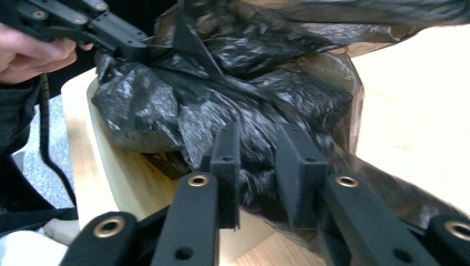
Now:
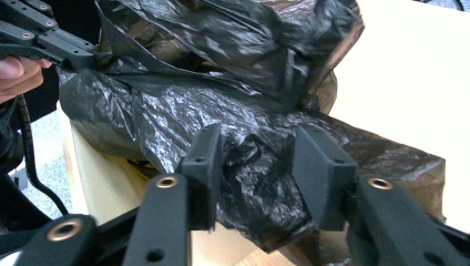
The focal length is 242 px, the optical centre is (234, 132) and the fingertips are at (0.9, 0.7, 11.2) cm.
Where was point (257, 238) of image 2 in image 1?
[267, 213]
